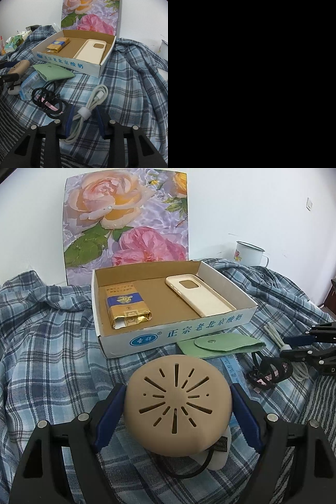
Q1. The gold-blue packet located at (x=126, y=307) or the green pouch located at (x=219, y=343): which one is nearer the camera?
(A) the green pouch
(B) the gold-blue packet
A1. A

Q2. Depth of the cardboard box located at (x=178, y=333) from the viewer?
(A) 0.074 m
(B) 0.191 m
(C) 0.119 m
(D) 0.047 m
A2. B

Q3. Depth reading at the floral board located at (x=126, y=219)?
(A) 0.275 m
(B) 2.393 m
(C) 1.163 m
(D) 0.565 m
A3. A

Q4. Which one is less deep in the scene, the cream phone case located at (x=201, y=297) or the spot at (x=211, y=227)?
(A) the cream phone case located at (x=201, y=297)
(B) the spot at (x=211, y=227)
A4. A

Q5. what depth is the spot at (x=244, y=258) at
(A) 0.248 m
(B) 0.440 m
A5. B

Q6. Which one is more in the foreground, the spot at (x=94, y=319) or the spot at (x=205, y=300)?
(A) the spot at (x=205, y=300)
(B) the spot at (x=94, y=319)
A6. B

